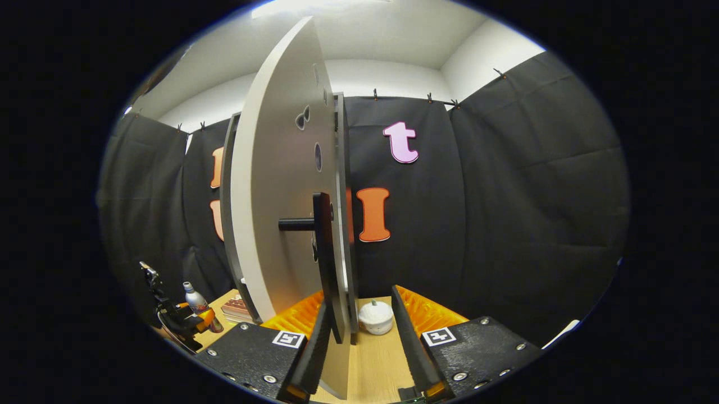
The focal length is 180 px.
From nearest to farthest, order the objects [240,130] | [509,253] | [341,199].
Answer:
[240,130], [341,199], [509,253]

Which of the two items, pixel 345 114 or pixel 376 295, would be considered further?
pixel 376 295

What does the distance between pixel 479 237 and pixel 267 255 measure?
901 millimetres

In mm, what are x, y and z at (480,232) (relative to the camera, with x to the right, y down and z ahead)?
(578, 143, 722)

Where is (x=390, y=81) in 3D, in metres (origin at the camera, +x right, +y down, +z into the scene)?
(0.170, -0.802, 0.776)

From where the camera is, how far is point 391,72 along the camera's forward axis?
0.787 m

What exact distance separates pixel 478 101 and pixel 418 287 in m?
1.120

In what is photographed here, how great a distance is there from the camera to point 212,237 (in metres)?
0.579

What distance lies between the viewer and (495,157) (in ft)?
2.089

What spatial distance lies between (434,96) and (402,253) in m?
1.002

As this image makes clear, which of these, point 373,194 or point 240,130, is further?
point 373,194

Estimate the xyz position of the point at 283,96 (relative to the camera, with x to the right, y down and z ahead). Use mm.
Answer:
(-68, -109, 119)

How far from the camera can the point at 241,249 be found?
0.094 m

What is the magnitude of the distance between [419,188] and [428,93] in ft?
2.197

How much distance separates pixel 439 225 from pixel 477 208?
226 mm

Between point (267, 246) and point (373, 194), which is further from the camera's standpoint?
point (373, 194)

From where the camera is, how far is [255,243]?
0.313ft

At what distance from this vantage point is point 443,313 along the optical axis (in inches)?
3.48

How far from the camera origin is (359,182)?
725mm

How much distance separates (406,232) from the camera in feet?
2.441

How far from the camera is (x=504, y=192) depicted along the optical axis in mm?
611

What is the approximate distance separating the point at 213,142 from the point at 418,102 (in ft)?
3.433

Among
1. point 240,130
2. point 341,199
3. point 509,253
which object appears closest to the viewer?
point 240,130
